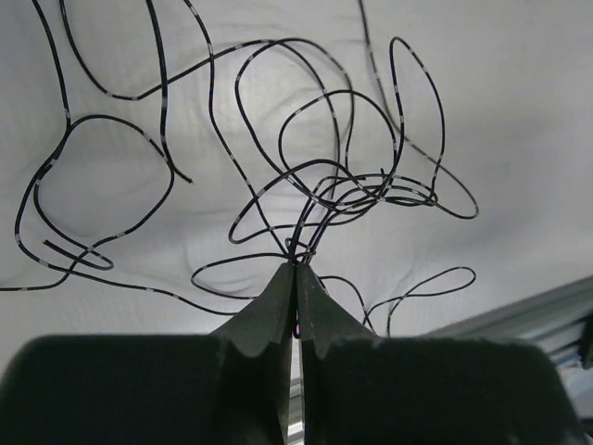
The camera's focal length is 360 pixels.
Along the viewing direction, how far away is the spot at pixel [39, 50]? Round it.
About 14 cm.
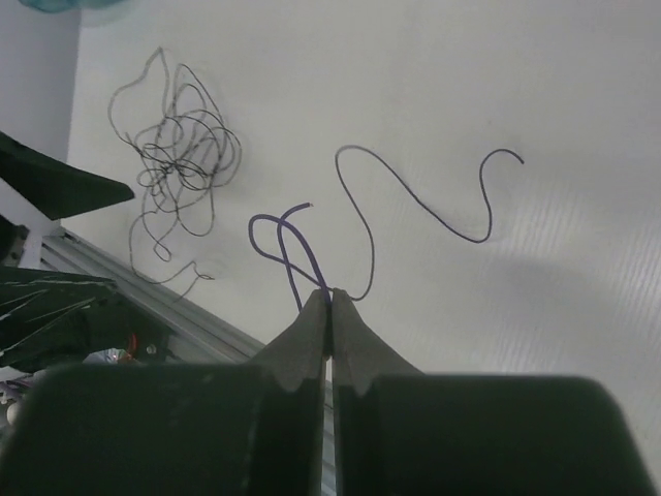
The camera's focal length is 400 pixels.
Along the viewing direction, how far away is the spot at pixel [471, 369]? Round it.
About 32 cm.
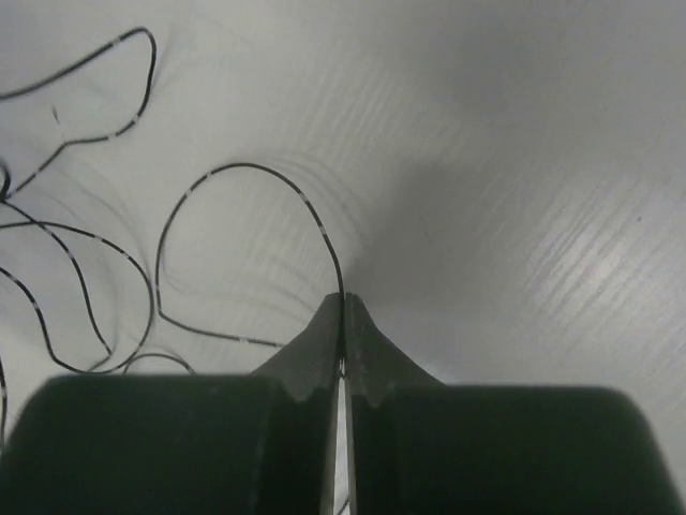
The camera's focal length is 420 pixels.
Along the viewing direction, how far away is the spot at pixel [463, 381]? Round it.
About 16 cm.
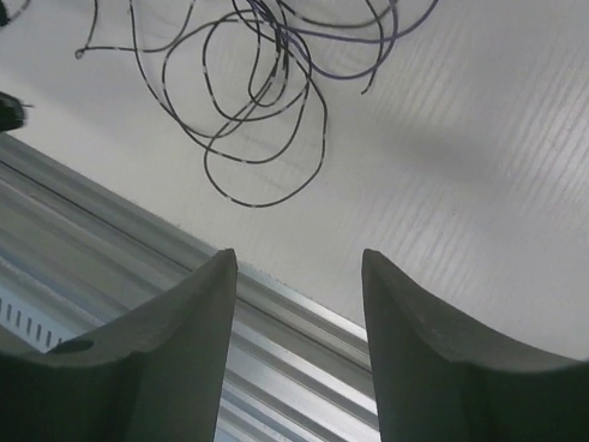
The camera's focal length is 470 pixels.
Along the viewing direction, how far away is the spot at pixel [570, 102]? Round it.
About 22 cm.
